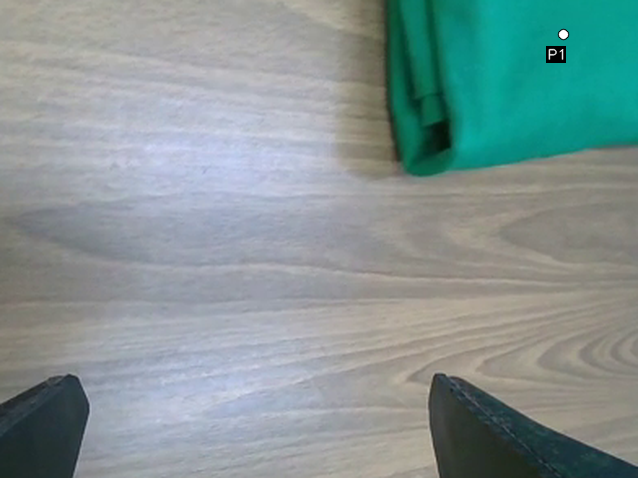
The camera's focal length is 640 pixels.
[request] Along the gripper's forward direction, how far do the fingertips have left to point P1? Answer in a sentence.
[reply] The fingertips would draw even with point P1 after a forward move of 0.180 meters.
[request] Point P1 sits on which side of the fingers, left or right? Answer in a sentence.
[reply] Point P1 is positioned to the gripper's right.
